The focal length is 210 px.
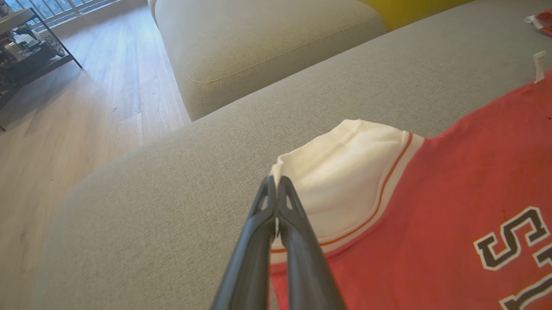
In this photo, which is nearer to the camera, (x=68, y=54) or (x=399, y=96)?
(x=399, y=96)

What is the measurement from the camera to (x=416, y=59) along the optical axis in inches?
11.71

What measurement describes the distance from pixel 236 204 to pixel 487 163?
0.231 meters

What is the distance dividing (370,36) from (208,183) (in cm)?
57.3

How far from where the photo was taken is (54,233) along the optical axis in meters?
0.254

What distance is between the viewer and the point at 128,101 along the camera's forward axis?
1.157 m

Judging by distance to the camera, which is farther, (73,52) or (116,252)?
(73,52)

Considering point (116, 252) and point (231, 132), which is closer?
point (116, 252)

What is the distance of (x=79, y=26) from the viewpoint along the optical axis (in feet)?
8.351

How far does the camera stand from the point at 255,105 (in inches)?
12.44

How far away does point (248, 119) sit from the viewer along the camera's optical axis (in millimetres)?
293

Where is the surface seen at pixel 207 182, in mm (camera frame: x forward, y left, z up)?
(233, 76, -20)

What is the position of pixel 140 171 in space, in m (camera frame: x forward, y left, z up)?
(0.274, 0.178, -0.010)

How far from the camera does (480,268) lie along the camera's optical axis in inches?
5.53

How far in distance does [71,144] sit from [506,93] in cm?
149.7

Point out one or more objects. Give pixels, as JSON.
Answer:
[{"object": "dark shelf", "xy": [25, 51]}, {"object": "white sleeve", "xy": [344, 172]}]

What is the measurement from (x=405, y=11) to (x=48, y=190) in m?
1.431

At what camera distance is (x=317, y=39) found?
496 millimetres
